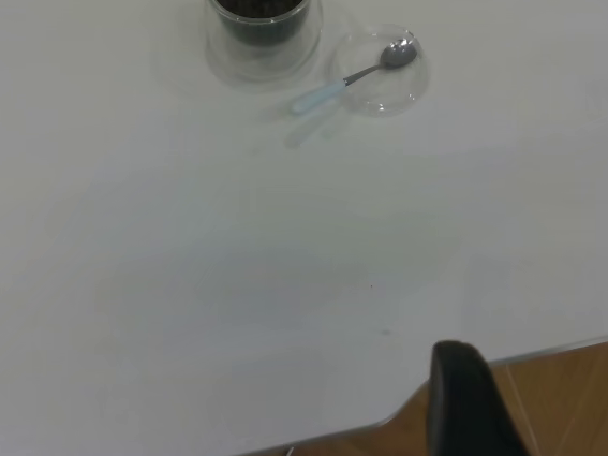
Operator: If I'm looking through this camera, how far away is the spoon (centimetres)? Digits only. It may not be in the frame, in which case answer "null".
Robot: 56.9
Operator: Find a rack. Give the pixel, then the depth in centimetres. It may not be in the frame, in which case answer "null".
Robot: null
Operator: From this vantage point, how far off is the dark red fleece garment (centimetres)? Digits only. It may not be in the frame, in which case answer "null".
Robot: null
